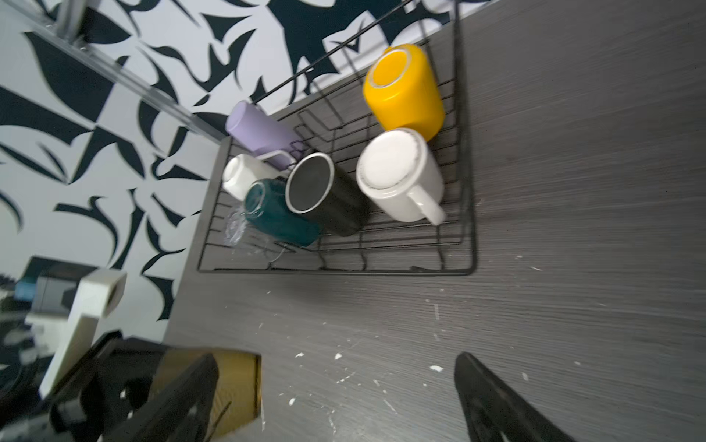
* **the teal mug at [268, 214] fingertip range:** 27.1 cm
* **delta to the plain white mug at [398, 174] (gripper frame):** 6.0 cm to the right, 1.5 cm up, 19.3 cm forward
* **lateral correction for the yellow mug at [400, 91]:** 6.8 cm to the right
* **forward TCP travel left to the yellow mug at [400, 91]:** 25.5 cm
* **tool-frame up/down offset to the yellow mug at [400, 91]:** 8.8 cm up
